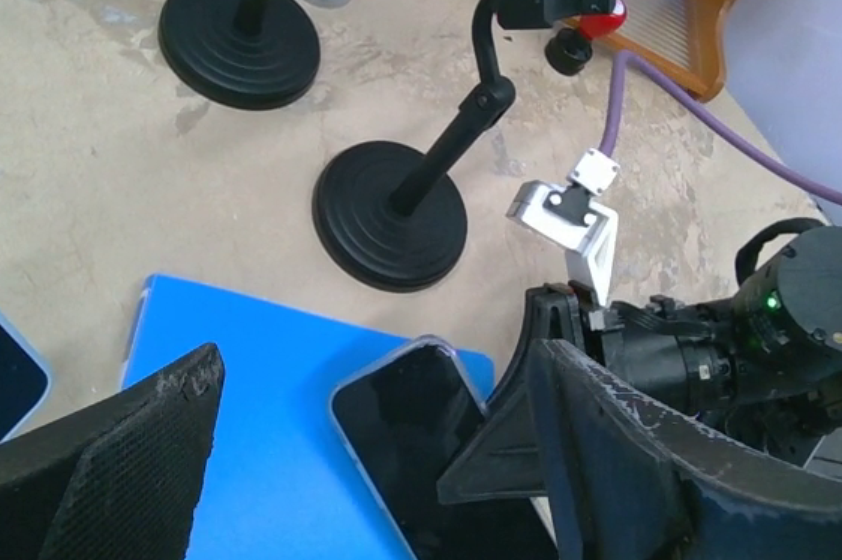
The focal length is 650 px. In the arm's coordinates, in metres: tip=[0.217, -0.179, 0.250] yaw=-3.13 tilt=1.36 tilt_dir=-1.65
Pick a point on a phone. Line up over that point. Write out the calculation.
Phone: at (405, 406)
Going straight down, the gripper lands at: (230, 493)
Offset right in the image ≈ 0.096 m
Offset up in the image ≈ 0.056 m
Image right, in the arm's axes = (cos(yaw), sin(yaw)) = (cos(-3.13), sin(-3.13)) = (-1.000, -0.012)
Image up, in the arm's axes = (-sin(yaw), cos(yaw)) = (0.012, -1.000)
Move = offset right × image right + offset up × image up = 0.096 × (-1.000, -0.012) + 0.056 × (0.012, -1.000) = (-0.095, -0.057) m
New position = tip + move = (0.217, -0.179) + (-0.095, -0.057) = (0.122, -0.236) m
Distance to move = √((-0.095)² + (-0.057)²) = 0.111 m
Lined up already (within 0.02 m)? 0.111 ≥ 0.02, so no
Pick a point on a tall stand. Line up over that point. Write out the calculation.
Tall stand: at (237, 30)
Going straight down, the gripper lands at: (230, 493)
Offset right in the image ≈ -0.042 m
Offset up in the image ≈ 0.298 m
Image right, in the arm's axes = (cos(yaw), sin(yaw)) = (cos(-3.13), sin(-3.13)) = (-1.000, -0.012)
Image up, in the arm's axes = (-sin(yaw), cos(yaw)) = (0.012, -1.000)
Move = offset right × image right + offset up × image up = -0.042 × (-1.000, -0.012) + 0.298 × (0.012, -1.000) = (0.046, -0.297) m
New position = tip + move = (0.217, -0.179) + (0.046, -0.297) = (0.263, -0.476) m
Distance to move = √(0.046² + (-0.297)²) = 0.301 m
Lined up already (within 0.02 m)? 0.301 ≥ 0.02, so no
